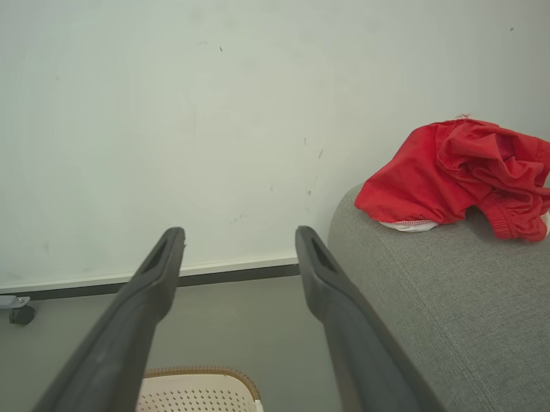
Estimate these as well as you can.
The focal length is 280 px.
**Quick one: depth of the surface at (420, 32)?**
Roughly 0.563 m

**From this vantage point, how far off is the surface at (35, 174)?**
Roughly 0.638 m

**What's the z-distance of the surface at (106, 138) from the camera?**
Roughly 0.614 m

**For the log: distance between the surface at (438, 119) and the surface at (290, 51)?**
Roughly 0.349 m

**What is the depth value of the surface at (438, 119)?**
Roughly 0.637 m

**What's the depth to the surface at (290, 51)?**
Roughly 0.567 m

**Please estimate how far the surface at (106, 138) lies from the surface at (146, 156).**
Roughly 0.097 m

**Distance from camera to the surface at (244, 161): does it exceed 0.3 m? Yes or no?**
Yes

